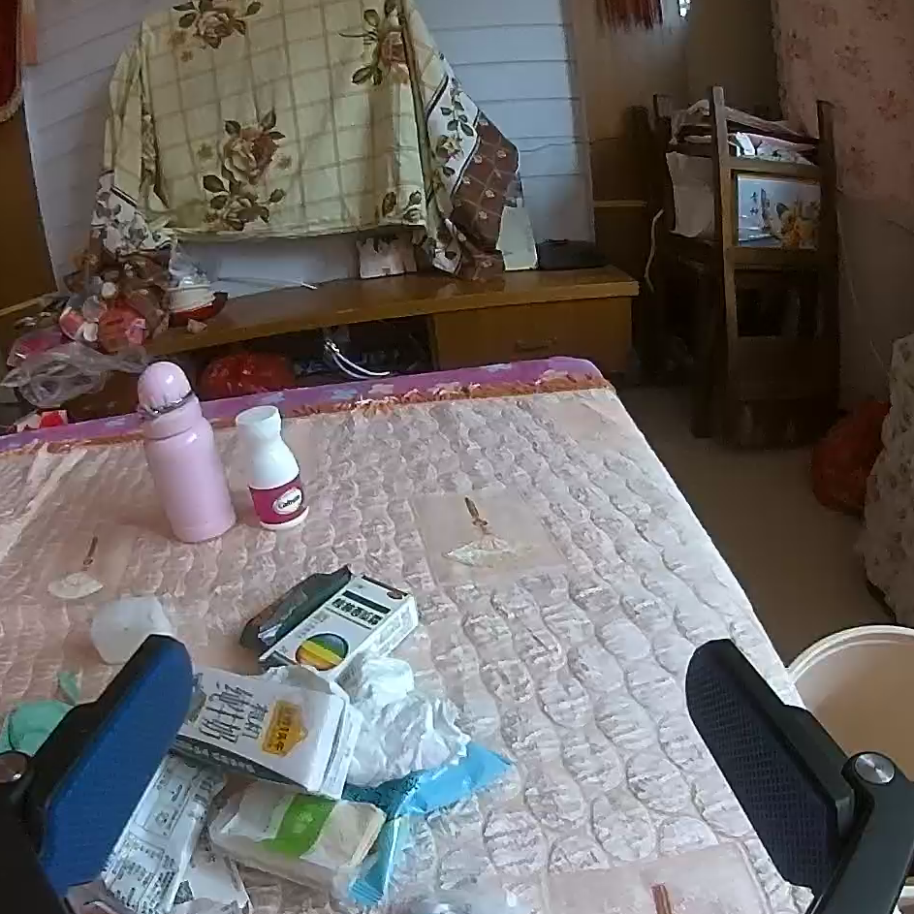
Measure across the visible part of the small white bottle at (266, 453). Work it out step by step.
True size ≈ 11.1 cm
Endpoints: (254, 407), (286, 527)
Size in pixels = √((286 - 254)² + (527 - 407)²) = 124 px
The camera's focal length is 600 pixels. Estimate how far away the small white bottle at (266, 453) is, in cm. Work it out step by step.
Depth = focal length × true size / size in pixels = 600 × 11.1 / 124 = 53.7 cm
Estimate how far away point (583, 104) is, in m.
1.485
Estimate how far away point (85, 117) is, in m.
1.384
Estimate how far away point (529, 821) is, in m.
0.265
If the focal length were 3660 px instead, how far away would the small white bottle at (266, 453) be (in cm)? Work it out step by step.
Depth = focal length × true size / size in pixels = 3660 × 11.1 / 124 = 327.6 cm
